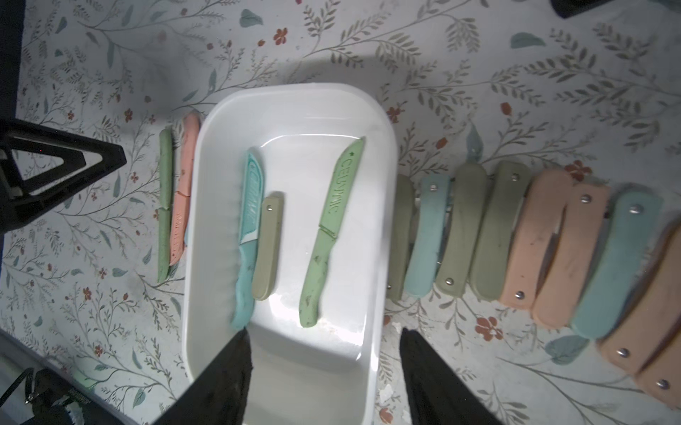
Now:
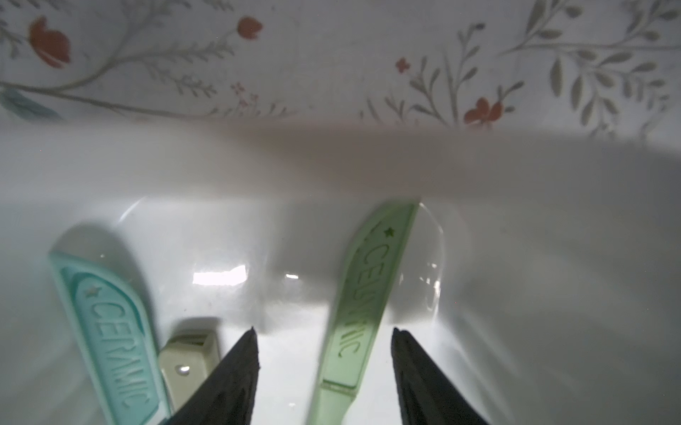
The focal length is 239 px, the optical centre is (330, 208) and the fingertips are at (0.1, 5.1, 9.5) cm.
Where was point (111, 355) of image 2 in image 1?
[249, 196]
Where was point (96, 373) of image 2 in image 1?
[242, 203]
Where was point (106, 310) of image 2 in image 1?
[253, 176]
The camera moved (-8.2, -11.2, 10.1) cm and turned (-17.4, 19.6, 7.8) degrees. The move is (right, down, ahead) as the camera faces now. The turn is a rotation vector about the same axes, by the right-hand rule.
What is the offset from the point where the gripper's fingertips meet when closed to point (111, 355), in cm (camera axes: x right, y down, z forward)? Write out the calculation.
Same point in image 1: (249, 196)
Lens distortion: small
Corrected for the turn = (249, 196) rotated by (17.4, -19.6, -7.8) degrees = (124, 129)
Parallax in y = 129 - 355 = -226 px
Pixels from centre = 129 - 208 = -79 px
Depth = (focal length * move down - pixels from centre * move ahead) / parallax = (239 * (-11.2) - (-79) * 10.1) / (-226) = (-2676.8 - (-797.9)) / (-226) = -1878.9 / (-226) = 8.3 cm
Right of the camera: about -7.6 cm
Down from the camera: about 4.8 cm
Offset = (right, down, depth) - fingertips = (-7.6, 4.8, 8.3) - (0.1, 5.1, 9.5) = (-7.7, -0.3, -1.2) cm
Between the fingers? no
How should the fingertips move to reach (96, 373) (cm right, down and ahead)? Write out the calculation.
Same point in image 1: (242, 203)
Lens distortion: small
Corrected for the turn = (242, 203) rotated by (17.4, -19.6, -7.8) degrees = (116, 140)
Parallax in y = 140 - 373 = -233 px
Pixels from centre = 140 - 208 = -68 px
Depth = (focal length * move down - pixels from centre * move ahead) / parallax = (239 * (-11.2) - (-68) * 10.1) / (-233) = (-2676.8 - (-686.8)) / (-233) = -1990 / (-233) = 8.5 cm
Right of the camera: about -8.4 cm
Down from the camera: about 5.5 cm
Offset = (right, down, depth) - fingertips = (-8.4, 5.5, 8.5) - (0.1, 5.1, 9.5) = (-8.5, 0.4, -1.0) cm
Between the fingers? no
